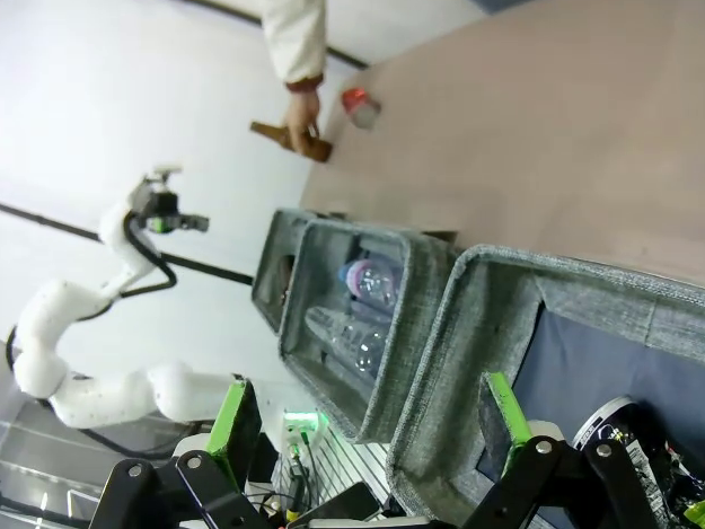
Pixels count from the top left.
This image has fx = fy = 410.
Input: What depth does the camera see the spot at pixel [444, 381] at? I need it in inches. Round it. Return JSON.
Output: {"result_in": 13}
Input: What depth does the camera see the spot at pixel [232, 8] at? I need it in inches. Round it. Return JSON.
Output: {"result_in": 54}
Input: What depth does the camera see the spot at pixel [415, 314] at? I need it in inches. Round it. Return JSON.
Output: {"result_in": 15}
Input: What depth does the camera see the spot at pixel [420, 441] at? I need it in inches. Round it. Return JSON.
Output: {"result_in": 13}
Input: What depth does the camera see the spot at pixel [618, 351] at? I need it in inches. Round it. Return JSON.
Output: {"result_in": 10}
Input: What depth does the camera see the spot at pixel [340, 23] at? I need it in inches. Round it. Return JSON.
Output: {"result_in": 58}
